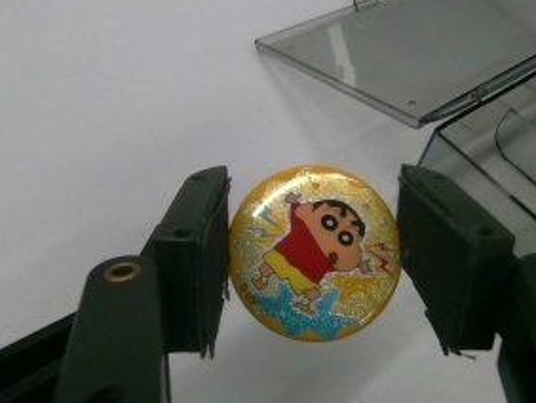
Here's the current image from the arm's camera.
1. In the camera's image, would moving the glittery gold round badge straight to the right head it toward the lid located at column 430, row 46?
Yes
2. Would the lid lead if the glittery gold round badge and the lid got reeled in toward the camera together?
No
3. Moving the glittery gold round badge and the lid only sideways so that one eclipses the other as seen from the camera, which does the eclipsing, the lid or the glittery gold round badge?
The glittery gold round badge
4. If a robot asked for the item further right, in the camera's view, chose wrongly, which did it take, the lid or the glittery gold round badge?
The glittery gold round badge
